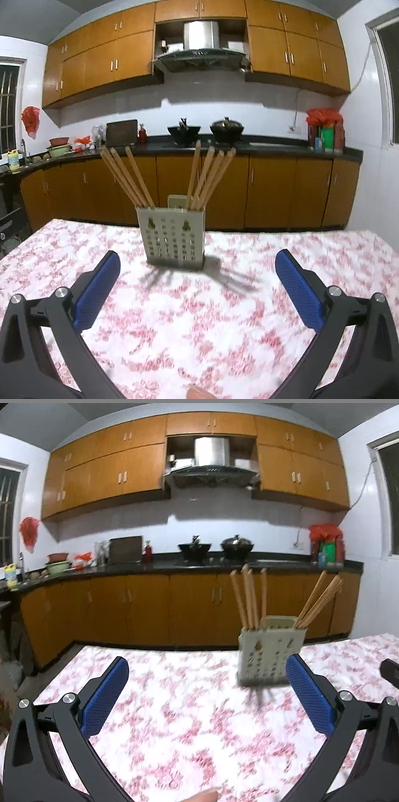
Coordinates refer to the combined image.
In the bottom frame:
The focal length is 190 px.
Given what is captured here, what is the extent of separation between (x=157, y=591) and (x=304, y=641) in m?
1.489

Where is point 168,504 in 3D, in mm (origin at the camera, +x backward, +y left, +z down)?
(-1865, 350, -1068)

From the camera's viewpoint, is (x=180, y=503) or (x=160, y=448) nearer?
(x=160, y=448)

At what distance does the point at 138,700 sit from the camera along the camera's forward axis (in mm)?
340

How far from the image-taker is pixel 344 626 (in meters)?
1.597

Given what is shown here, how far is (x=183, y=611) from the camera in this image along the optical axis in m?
1.587

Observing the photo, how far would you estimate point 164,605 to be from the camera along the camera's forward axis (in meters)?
1.576

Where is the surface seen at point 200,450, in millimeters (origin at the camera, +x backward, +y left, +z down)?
(-1408, 8, -1484)

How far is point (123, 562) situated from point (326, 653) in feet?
6.642

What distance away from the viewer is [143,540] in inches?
77.58

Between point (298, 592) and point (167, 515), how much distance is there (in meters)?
1.548

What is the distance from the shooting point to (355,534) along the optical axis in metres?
1.442

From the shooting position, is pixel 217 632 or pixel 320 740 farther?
pixel 217 632

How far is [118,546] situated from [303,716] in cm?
216.7

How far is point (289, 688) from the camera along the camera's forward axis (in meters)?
0.356

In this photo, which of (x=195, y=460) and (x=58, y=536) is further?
(x=58, y=536)

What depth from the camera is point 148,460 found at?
4.557ft
